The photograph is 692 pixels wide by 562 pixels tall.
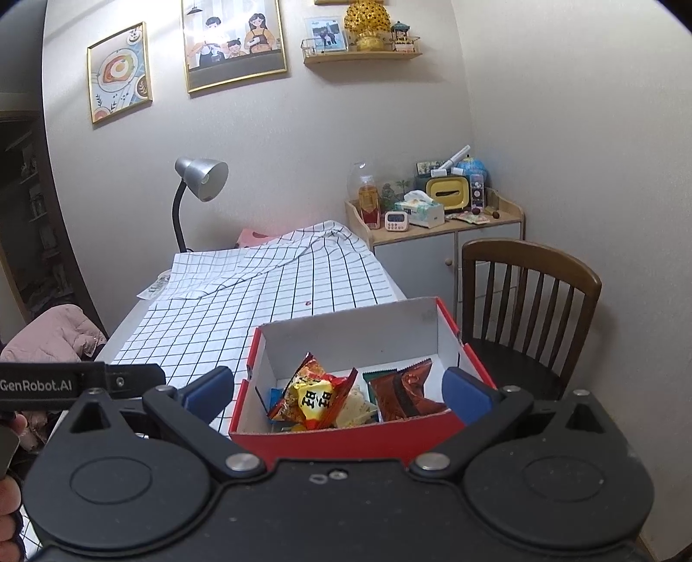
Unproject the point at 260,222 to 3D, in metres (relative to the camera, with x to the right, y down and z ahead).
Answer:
(-0.317, -0.291, 1.235)

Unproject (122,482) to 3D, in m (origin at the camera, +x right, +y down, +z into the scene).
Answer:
(-0.040, 0.035, 0.042)

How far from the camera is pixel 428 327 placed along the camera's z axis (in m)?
0.495

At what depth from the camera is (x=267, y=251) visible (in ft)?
3.511

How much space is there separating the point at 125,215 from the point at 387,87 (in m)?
1.195

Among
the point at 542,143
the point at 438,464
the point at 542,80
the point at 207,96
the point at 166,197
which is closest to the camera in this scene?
the point at 438,464

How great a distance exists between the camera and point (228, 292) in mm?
885

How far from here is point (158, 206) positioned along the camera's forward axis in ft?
3.692

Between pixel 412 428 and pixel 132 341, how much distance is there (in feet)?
2.409

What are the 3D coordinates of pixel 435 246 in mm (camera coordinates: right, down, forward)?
(314, -161, 1023)

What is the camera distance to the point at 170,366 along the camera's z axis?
59.5 cm

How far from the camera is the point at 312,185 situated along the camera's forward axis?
3.960 feet

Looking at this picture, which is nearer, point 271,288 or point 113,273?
point 271,288

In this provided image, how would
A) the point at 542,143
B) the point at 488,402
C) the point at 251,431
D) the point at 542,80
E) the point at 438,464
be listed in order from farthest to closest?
the point at 542,143 → the point at 542,80 → the point at 251,431 → the point at 488,402 → the point at 438,464

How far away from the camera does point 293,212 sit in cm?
123.9

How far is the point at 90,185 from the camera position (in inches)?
39.91

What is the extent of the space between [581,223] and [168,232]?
1496 mm

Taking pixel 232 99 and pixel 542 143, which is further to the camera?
pixel 232 99

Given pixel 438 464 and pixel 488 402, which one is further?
pixel 488 402

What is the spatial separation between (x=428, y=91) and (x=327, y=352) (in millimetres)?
1166

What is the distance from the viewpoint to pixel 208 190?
907 mm

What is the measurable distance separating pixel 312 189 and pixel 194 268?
0.541 meters

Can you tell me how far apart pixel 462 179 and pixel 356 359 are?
0.911 m
